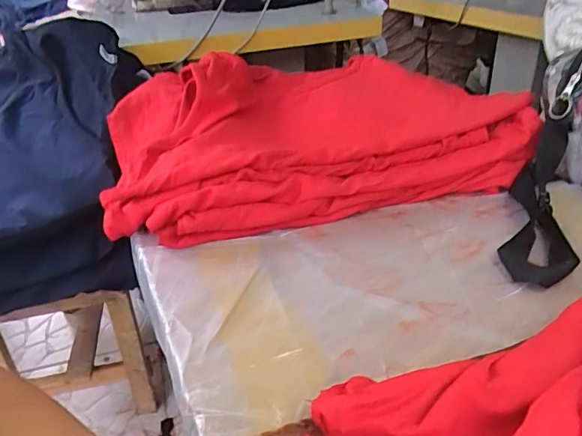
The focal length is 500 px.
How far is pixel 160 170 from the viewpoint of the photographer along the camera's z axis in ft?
1.730

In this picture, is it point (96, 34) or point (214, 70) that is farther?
point (96, 34)

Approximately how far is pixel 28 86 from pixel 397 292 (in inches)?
24.28

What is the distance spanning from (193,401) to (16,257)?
453 millimetres

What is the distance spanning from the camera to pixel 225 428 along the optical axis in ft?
1.083

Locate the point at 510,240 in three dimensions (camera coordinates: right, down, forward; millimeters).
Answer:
(221, 22, 500)

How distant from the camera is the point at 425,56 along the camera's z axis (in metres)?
1.368

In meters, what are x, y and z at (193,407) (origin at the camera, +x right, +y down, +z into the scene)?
(-0.068, 0.131, 0.343)

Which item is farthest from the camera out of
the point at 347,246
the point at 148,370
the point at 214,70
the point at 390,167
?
the point at 148,370

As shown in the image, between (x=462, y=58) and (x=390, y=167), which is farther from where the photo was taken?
(x=462, y=58)

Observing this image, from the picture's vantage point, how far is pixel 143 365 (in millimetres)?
1027

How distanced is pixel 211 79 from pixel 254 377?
42.8cm

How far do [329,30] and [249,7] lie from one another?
0.556ft

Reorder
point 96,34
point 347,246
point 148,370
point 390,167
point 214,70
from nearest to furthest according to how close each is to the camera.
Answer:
1. point 347,246
2. point 390,167
3. point 214,70
4. point 96,34
5. point 148,370

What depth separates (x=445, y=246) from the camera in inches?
19.60

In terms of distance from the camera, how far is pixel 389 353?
0.384 metres

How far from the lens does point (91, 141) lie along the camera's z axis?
0.656 m

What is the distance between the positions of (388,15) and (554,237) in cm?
95.9

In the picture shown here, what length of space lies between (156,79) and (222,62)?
0.135m

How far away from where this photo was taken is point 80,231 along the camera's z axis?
654 millimetres

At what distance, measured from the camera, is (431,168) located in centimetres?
58.0

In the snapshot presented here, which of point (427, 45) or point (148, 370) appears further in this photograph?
point (427, 45)

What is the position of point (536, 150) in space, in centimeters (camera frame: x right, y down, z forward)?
(28.0, -7.6, 56.6)
